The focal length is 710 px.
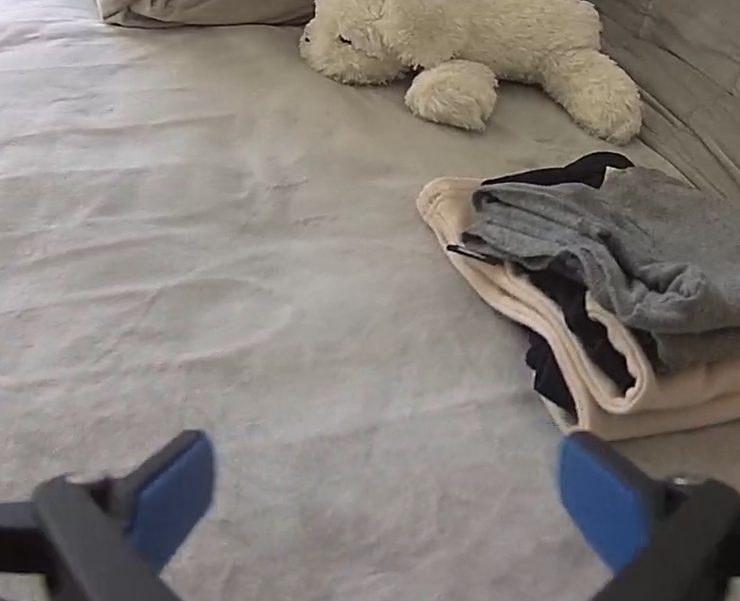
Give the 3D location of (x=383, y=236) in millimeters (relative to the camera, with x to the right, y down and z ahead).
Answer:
(9, -41, 451)

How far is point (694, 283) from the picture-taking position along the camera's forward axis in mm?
295

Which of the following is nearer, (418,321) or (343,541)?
(343,541)

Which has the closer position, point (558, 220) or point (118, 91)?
point (558, 220)

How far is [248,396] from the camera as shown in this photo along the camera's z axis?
330mm

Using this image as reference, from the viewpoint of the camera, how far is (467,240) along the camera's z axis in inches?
16.60

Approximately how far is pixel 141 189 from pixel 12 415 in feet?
0.64

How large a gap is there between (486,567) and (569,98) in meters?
0.47

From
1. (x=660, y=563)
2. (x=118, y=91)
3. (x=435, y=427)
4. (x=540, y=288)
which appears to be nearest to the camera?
(x=660, y=563)

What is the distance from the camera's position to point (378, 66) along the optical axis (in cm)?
60.5

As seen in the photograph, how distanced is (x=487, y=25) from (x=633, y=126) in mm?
163

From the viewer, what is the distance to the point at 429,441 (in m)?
0.33

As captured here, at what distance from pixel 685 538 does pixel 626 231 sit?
0.32 metres

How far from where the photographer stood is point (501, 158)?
0.56 metres

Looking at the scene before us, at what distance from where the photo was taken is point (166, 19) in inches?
25.76

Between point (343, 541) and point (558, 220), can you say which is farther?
point (558, 220)

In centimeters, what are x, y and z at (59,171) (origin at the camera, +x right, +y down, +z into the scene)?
(-20.7, -8.4, 43.4)

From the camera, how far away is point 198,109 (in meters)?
0.53

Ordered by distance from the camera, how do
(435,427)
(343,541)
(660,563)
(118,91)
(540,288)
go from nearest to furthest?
1. (660,563)
2. (343,541)
3. (435,427)
4. (540,288)
5. (118,91)

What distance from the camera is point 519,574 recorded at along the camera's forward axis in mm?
279

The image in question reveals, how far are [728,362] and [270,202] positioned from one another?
0.30m

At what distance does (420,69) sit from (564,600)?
473 mm

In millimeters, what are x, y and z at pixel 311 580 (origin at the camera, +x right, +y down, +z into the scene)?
(-23, 109, 260)
